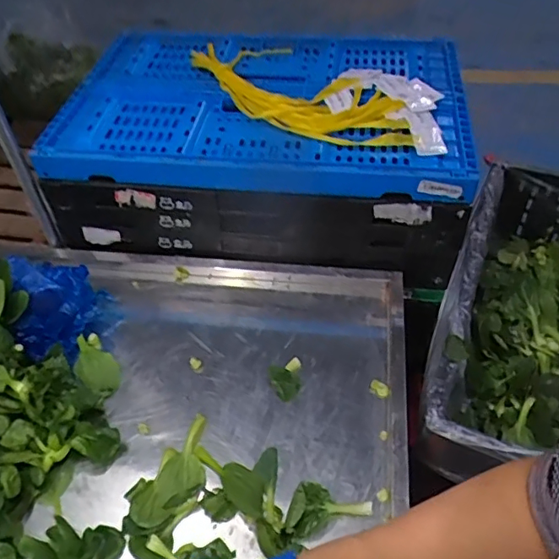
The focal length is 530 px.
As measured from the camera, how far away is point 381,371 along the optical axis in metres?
0.660

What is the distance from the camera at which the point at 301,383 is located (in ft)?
2.154

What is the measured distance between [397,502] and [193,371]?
288 mm

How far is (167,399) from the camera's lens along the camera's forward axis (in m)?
0.651

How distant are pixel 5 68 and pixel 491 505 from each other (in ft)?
6.956

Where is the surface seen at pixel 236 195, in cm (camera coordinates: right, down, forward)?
(-5.5, -10.9, 68.4)

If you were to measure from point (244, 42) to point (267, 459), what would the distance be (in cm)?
65.0

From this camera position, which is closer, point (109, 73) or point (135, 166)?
point (135, 166)

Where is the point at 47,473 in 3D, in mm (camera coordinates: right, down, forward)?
(-258, 215, 586)

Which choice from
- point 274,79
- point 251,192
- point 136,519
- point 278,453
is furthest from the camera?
point 274,79

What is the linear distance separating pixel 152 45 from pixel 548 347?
30.69 inches

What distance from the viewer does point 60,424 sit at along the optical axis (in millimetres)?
572

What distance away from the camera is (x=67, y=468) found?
59.9cm

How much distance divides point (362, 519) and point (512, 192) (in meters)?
0.632

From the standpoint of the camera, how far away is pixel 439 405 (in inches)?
24.84

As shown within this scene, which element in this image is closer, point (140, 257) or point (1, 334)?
point (1, 334)

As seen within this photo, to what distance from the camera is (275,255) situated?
2.481 ft

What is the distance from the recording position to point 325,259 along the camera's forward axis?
0.750m

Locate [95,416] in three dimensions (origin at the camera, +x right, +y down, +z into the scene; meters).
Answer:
(-0.218, 0.163, 0.628)

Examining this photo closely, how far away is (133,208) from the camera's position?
28.64 inches

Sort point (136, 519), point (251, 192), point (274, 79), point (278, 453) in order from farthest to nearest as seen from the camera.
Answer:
point (274, 79), point (251, 192), point (278, 453), point (136, 519)

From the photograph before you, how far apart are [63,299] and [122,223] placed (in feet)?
0.489
